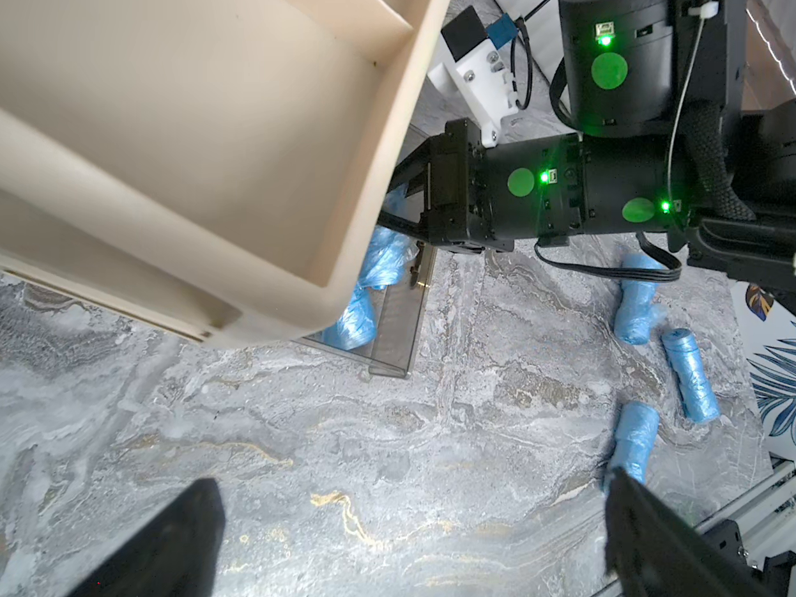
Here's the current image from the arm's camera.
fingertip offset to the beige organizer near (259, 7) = Left by 2 in, up by 4 in and forward by 5 in
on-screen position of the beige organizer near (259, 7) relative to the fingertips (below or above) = Above
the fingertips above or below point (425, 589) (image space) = Above
